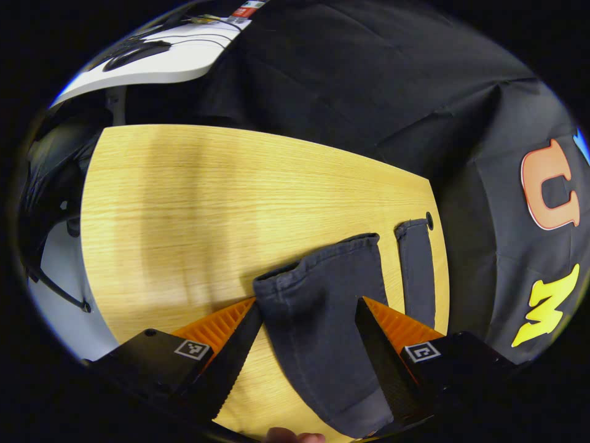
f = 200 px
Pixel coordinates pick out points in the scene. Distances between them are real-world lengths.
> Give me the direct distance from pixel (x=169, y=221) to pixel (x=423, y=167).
about 725 mm
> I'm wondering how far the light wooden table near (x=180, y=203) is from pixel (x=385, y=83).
about 616 mm
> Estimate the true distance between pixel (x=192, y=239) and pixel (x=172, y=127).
about 114 mm
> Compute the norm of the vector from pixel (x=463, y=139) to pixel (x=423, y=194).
about 302 mm
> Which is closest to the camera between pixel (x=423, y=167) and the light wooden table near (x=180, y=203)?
the light wooden table near (x=180, y=203)
